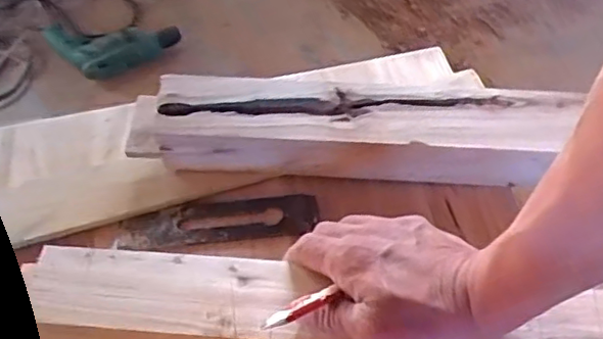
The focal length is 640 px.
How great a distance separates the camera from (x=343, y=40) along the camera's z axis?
140.7 centimetres

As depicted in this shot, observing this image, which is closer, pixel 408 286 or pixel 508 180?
pixel 408 286

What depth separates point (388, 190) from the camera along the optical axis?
1.791 feet

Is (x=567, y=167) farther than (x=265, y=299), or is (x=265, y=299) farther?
(x=265, y=299)

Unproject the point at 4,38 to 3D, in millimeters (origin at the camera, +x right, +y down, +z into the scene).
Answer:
(-685, -303, 1469)

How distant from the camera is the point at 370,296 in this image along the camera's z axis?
0.372 m

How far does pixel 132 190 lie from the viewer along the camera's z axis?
1.810 feet

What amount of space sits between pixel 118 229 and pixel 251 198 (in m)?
0.114

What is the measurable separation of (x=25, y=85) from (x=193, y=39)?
0.351 metres

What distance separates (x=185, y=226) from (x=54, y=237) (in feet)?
0.351

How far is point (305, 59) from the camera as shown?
1403 mm

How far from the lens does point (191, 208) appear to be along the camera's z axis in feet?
1.770

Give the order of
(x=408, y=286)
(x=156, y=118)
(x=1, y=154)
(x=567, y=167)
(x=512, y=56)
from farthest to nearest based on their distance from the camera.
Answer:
(x=512, y=56) → (x=1, y=154) → (x=156, y=118) → (x=408, y=286) → (x=567, y=167)

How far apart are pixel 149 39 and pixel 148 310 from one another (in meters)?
1.001

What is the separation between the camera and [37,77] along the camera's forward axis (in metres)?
1.282

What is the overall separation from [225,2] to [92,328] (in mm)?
1026

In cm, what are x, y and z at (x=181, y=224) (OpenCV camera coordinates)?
(-10.0, 4.5, 52.9)

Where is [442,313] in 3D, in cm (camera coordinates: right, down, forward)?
(8.1, 8.3, 36.6)

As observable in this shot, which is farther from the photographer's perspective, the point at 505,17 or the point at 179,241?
the point at 505,17

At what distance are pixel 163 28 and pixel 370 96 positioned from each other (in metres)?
0.913

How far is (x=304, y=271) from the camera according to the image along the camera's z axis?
0.432 metres

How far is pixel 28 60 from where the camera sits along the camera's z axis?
1.329 metres

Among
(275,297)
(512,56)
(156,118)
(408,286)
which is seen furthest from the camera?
(512,56)
